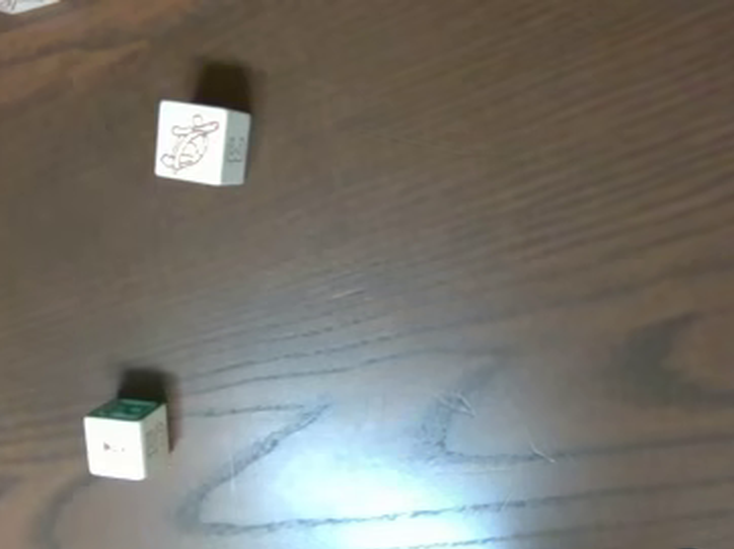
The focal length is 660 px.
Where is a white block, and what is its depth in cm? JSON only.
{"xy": [126, 432], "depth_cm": 31.2}
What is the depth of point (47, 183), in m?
0.32
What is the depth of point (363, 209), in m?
0.29
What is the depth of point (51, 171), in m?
0.32
